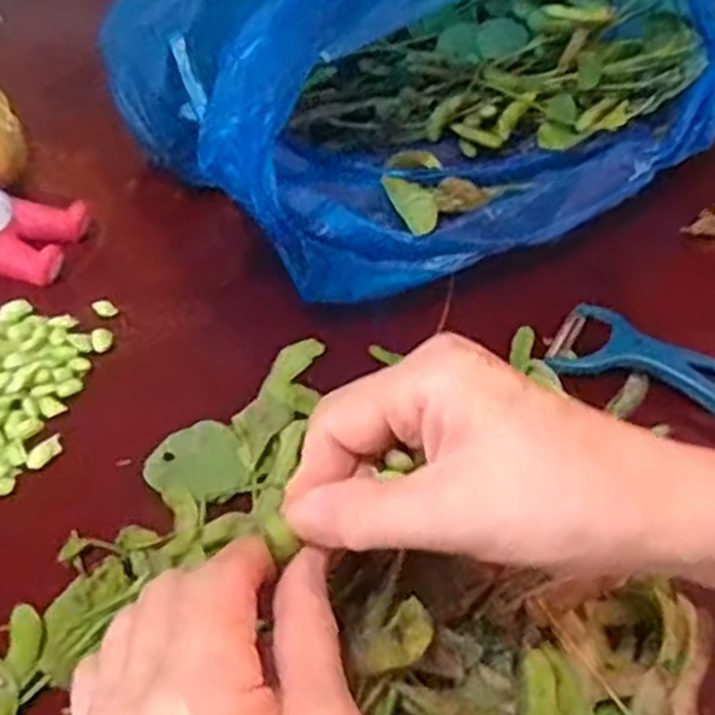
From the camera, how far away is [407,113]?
2.166ft

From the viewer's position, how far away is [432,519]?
10.32 inches

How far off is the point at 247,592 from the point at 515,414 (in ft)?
0.320

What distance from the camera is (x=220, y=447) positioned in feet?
1.511

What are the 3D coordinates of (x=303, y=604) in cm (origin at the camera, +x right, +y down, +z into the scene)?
(-1.7, 7.9, 28.4)

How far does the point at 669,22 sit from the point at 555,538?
1.781 ft

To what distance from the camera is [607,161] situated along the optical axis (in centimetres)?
62.5

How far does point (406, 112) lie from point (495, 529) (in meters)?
0.468

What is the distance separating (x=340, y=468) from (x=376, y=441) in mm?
17

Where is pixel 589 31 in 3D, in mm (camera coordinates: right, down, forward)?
(170, -239, 637)

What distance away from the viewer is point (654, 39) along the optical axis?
67.7 cm

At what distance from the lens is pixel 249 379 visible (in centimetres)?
51.2

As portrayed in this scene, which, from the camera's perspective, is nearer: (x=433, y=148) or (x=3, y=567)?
(x=3, y=567)

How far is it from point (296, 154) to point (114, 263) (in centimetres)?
14.2

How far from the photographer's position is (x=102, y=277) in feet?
1.919

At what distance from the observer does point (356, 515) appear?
273 mm

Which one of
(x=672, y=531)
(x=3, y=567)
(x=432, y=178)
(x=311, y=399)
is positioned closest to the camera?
(x=672, y=531)

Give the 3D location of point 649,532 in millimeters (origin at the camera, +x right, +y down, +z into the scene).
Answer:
(86, 51, 258)

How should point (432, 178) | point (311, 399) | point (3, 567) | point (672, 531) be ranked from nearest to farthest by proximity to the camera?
point (672, 531)
point (3, 567)
point (311, 399)
point (432, 178)

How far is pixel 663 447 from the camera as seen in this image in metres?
0.268

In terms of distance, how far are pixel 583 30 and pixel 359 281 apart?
0.282 metres

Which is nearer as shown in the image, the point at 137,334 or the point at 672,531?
the point at 672,531

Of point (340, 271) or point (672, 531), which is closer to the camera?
point (672, 531)
